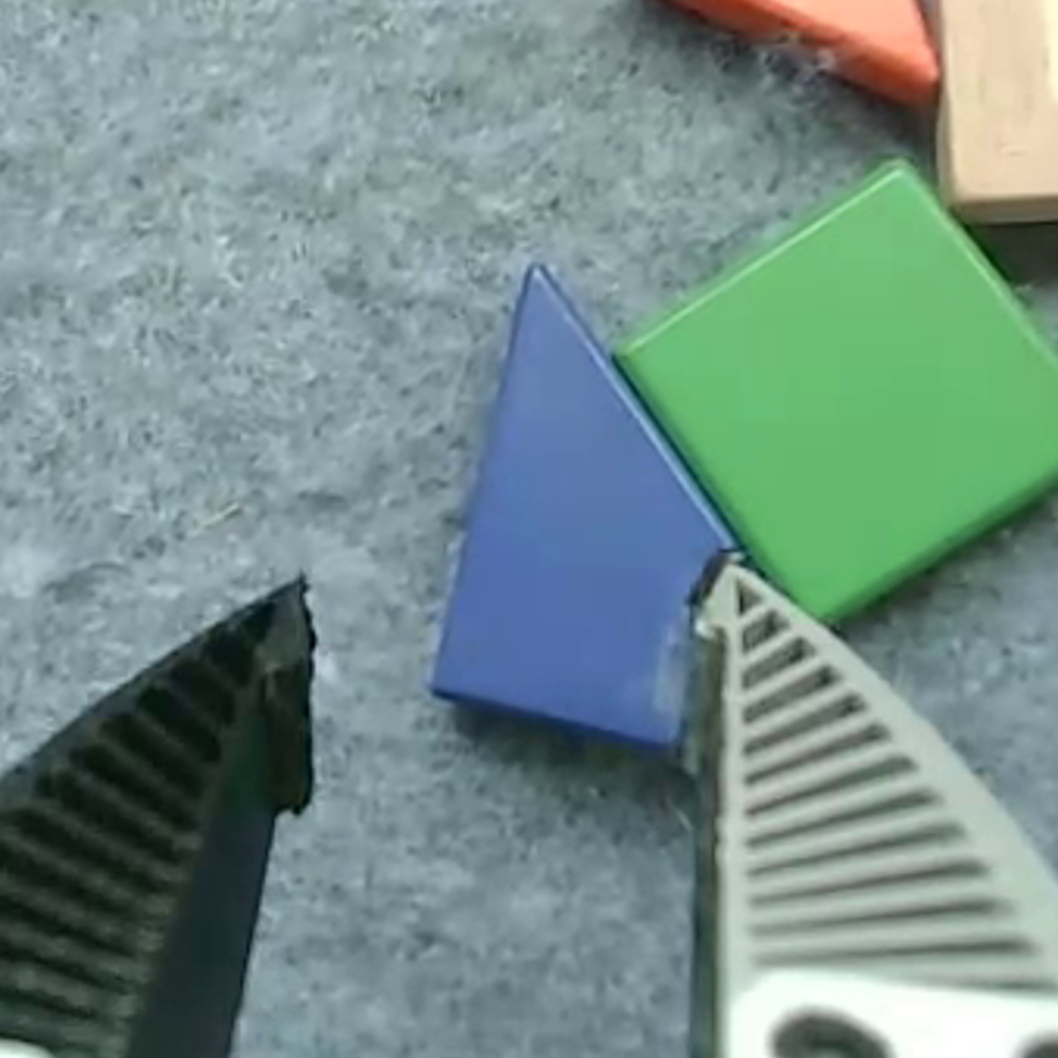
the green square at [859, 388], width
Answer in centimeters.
3.4

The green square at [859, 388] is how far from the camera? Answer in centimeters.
13.7

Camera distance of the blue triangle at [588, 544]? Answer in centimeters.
14.1

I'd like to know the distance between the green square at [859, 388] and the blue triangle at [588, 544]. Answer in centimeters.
3.0

